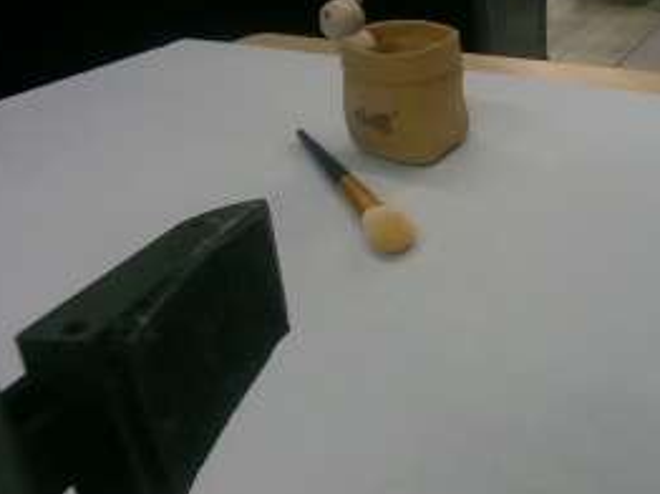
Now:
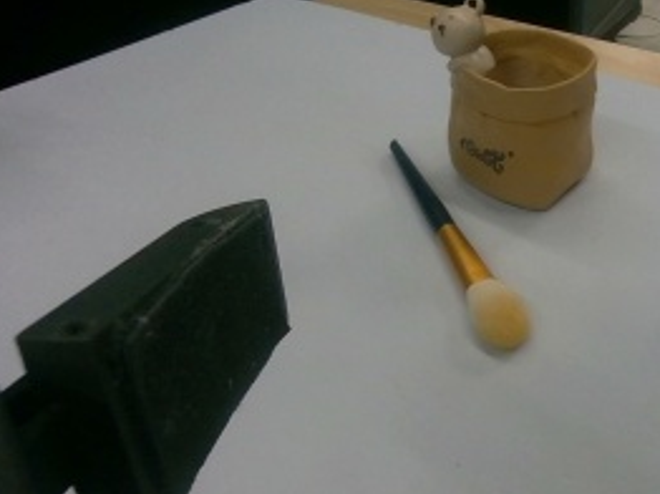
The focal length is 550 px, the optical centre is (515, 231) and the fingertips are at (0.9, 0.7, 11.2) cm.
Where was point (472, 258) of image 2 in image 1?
[366, 195]
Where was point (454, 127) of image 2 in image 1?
[348, 103]
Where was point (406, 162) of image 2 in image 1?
[312, 144]
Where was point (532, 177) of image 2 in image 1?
[415, 134]
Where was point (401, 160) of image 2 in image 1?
[307, 143]
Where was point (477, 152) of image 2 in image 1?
[368, 119]
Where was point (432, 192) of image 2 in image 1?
[334, 160]
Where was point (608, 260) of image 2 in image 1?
[484, 191]
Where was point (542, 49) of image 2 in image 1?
[417, 35]
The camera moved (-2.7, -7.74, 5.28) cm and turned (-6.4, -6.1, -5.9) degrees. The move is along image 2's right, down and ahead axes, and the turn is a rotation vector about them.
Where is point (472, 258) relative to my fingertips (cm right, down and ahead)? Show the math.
In image 1: (366, 195)
Lens distortion: small
With the camera's turn undone = (366, 195) rotated by (6.4, 6.1, 5.9) degrees = (433, 122)
Parallax in y = 122 - 258 = -136 px
Pixels from centre = 122 - 231 = -109 px
Depth = (focal length × move down - pixels from centre × move ahead) / parallax = (550 × (-7.74) - (-109) × 5.28) / (-136) = (-4257 - (-575.52)) / (-136) = -3681.48 / (-136) = 27.1 cm
Right of the camera = (x - centre x) × depth / focal length = (472 - 515) × 27.1 / 550 = -2.1 cm
Down from the camera = (y - centre y) × depth / focal length = (258 - 231) × 27.1 / 550 = 1.3 cm
From the fingertips = (right, down, depth) - fingertips = (-2.1, 1.3, 27.1) - (0.9, 0.7, 11.2) = (-3.0, 0.6, 15.9) cm
Between the fingers? no
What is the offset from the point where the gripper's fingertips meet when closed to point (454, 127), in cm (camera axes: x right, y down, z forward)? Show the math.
In image 1: (348, 103)
Lens distortion: small
With the camera's turn undone = (348, 103) rotated by (6.4, 6.1, 5.9) degrees = (423, 27)
Parallax in y = 27 - 127 = -100 px
Pixels from centre = 27 - 231 = -204 px
Depth = (focal length × move down - pixels from centre × move ahead) / parallax = (550 × (-7.74) - (-204) × 5.28) / (-100) = (-4257 - (-1077.12)) / (-100) = -3179.88 / (-100) = 31.8 cm
Right of the camera = (x - centre x) × depth / focal length = (454 - 515) × 31.8 / 550 = -3.5 cm
Down from the camera = (y - centre y) × depth / focal length = (127 - 231) × 31.8 / 550 = -6.0 cm
From the fingertips = (right, down, depth) - fingertips = (-3.5, -6.0, 31.8) - (0.9, 0.7, 11.2) = (-4.4, -6.7, 20.6) cm
Between the fingers? no
